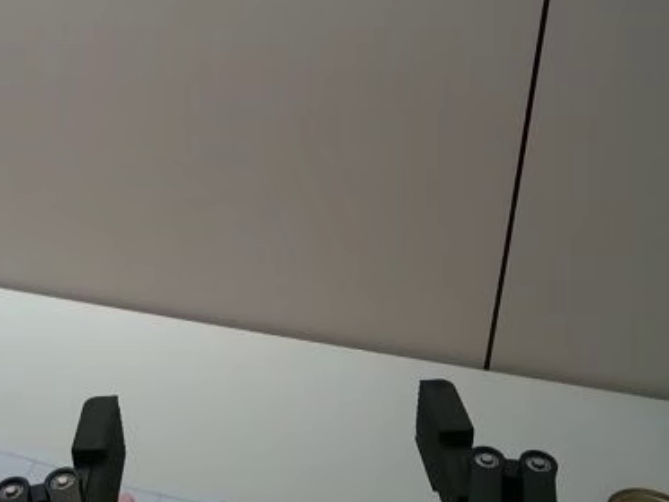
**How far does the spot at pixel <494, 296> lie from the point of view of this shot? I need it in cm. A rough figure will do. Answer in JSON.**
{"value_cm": 61}

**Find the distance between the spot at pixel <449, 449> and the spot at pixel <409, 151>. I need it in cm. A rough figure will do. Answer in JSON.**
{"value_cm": 43}

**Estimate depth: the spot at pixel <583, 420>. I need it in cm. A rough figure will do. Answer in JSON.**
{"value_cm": 58}

